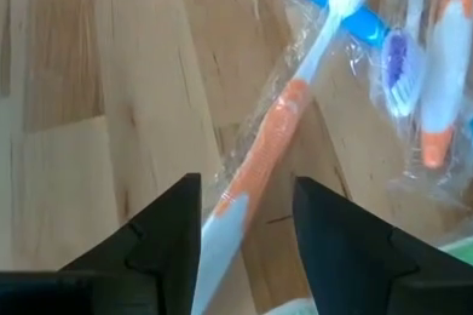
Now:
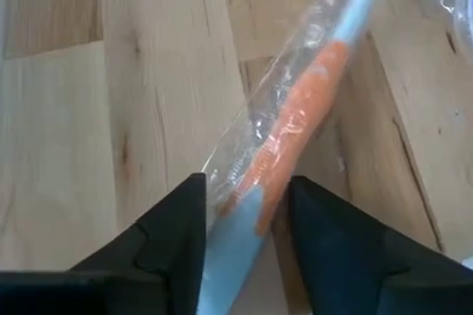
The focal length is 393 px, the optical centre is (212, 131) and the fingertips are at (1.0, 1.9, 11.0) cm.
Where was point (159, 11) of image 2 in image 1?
[149, 88]
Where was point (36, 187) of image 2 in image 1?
[56, 238]
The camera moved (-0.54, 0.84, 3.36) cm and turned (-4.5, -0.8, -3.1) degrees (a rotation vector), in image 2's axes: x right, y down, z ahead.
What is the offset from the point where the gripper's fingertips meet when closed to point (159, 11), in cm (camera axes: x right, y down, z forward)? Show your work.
Match in image 1: (149, 88)
Lens distortion: small
Without the rotation = (149, 88) rotated by (4.5, 0.8, 3.1) degrees = (157, 53)
Shift in y = 53 - 11 = 42 px
Pixels from centre = 53 - 131 = -78 px
Depth = (focal length * move down - pixels from centre * move ahead) / shift = (393 * 0.84 - (-78) * 3.36) / 42 = (330.12 - (-262.08)) / 42 = 592.2 / 42 = 14.1 cm
Right of the camera = (x - centre x) * depth / focal length = (159 - 212) * 14.1 / 393 = -1.9 cm
Down from the camera = (y - centre y) * depth / focal length = (11 - 131) * 14.1 / 393 = -4.3 cm
From the fingertips = (right, down, depth) - fingertips = (-1.9, -4.3, 14.1) - (1.0, 1.9, 11.0) = (-2.9, -6.2, 3.1) cm
Between the fingers? no
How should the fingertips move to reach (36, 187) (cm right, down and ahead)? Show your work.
Match in image 1: (56, 238)
Lens distortion: small
Without the rotation = (56, 238) rotated by (4.5, 0.8, 3.1) degrees = (60, 197)
Shift in x = 60 - 36 = 24 px
Pixels from centre = 60 - 212 = -152 px
Depth = (focal length * move right - pixels from centre * move ahead) / shift = (393 * (-0.54) - (-152) * 3.36) / 24 = (-212.22 - (-510.72)) / 24 = 298.5 / 24 = 12.4 cm
Right of the camera = (x - centre x) * depth / focal length = (36 - 212) * 12.4 / 393 = -5.6 cm
Down from the camera = (y - centre y) * depth / focal length = (187 - 131) * 12.4 / 393 = 1.8 cm
From the fingertips = (right, down, depth) - fingertips = (-5.6, 1.8, 12.4) - (1.0, 1.9, 11.0) = (-6.6, -0.1, 1.4) cm
Between the fingers? no
